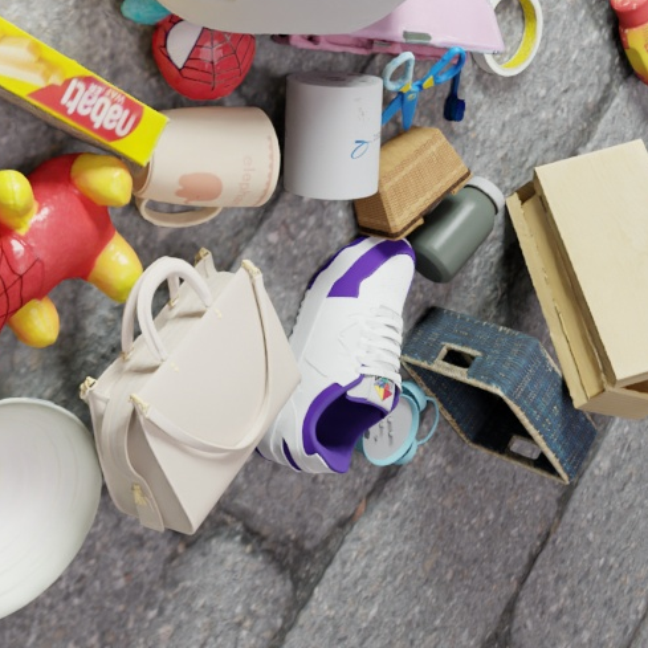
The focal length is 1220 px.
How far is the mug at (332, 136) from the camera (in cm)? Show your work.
Edge pixels: (332, 74), (332, 201)
Actual size ≈ 11.2 cm
Size in the image = 201 - 74 = 127 px
Distance from the camera = focal length · actual size / size in the image = 1220 · 11.2 / 127 = 107.6 cm
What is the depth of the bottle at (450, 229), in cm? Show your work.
Edge pixels: (492, 182), (418, 272)
Actual size ≈ 11.7 cm
Size in the image = √((492 - 418)² + (272 - 182)²) = 117 px
Distance from the camera = focal length · actual size / size in the image = 1220 · 11.7 / 117 = 122.0 cm
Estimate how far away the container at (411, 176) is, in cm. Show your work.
Edge pixels: (357, 226), (449, 141)
Actual size ≈ 11.8 cm
Size in the image = √((449 - 357)² + (226 - 141)²) = 125 px
Distance from the camera = focal length · actual size / size in the image = 1220 · 11.8 / 125 = 115.2 cm
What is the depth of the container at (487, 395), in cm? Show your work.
Edge pixels: (402, 346), (597, 433)
Actual size ≈ 22.1 cm
Size in the image = √((597 - 402)² + (433 - 346)²) = 214 px
Distance from the camera = focal length · actual size / size in the image = 1220 · 22.1 / 214 = 126.0 cm
